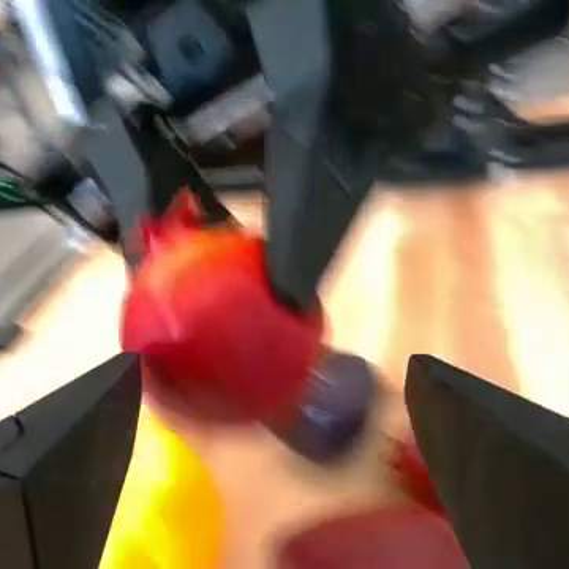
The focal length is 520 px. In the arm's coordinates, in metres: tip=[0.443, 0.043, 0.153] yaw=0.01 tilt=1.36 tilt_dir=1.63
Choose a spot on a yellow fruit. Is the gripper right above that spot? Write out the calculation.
Yellow fruit: at (165, 536)
Going straight down, the gripper lands at: (279, 385)
Error right in the image ≈ -0.059 m
Error up in the image ≈ 0.033 m (measured parallel to the ground, though from here the point appears below the landing spot)
Image right, in the arm's axes = (cos(yaw), sin(yaw)) = (cos(0.01), sin(0.01)) = (1.000, 0.010)
Image up, in the arm's axes = (-sin(yaw), cos(yaw)) = (-0.010, 1.000)
Move = error right · image right + error up · image up = -0.059 · (1.000, 0.010) + 0.033 · (-0.010, 1.000) = (-0.059, 0.032) m
Target = tip + move = (0.443, 0.043) + (-0.059, 0.032) = (0.384, 0.075) m
Distance to move = √((-0.059)² + 0.032²) = 0.067 m
Lined up (within 0.02 m)? 0.067 ≥ 0.02, so no
